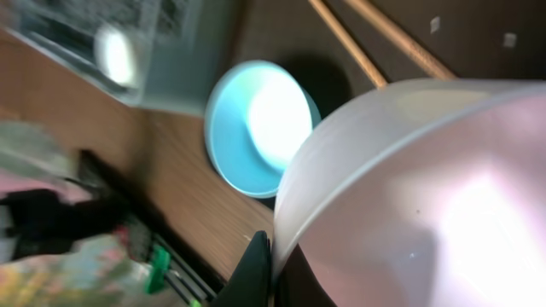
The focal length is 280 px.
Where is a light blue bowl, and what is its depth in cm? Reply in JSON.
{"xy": [243, 169], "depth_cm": 29.0}
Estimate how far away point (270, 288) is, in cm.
6.7
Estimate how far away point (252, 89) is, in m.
0.285
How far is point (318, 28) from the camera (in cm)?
26.1
